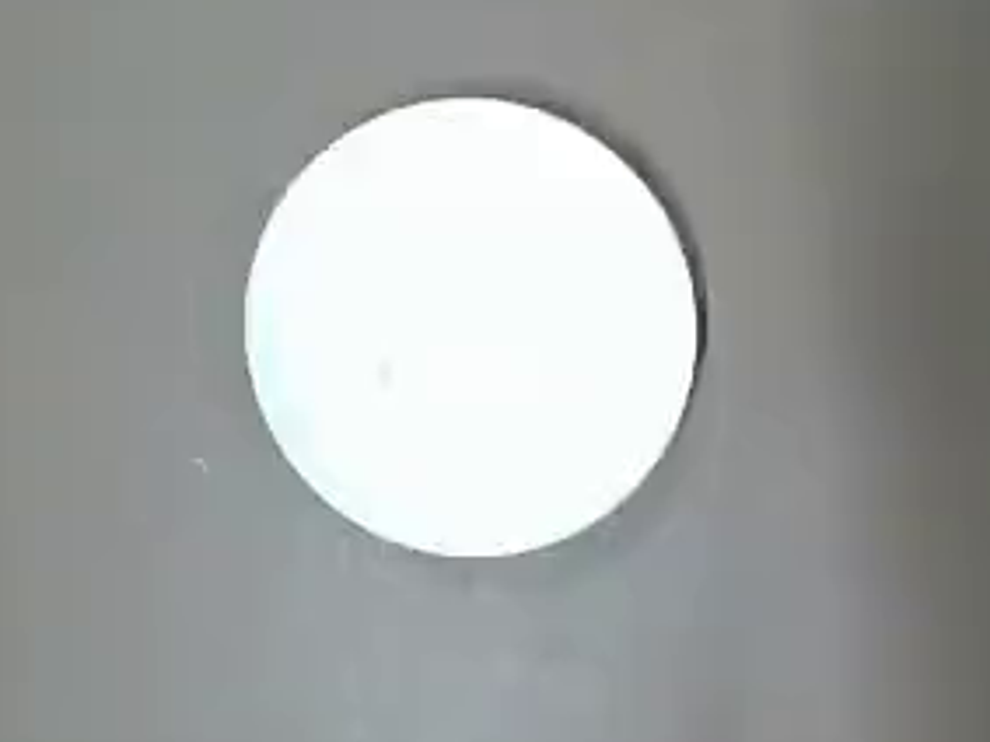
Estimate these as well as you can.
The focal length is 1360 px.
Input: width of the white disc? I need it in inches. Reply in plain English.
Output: My estimate is 7 in.
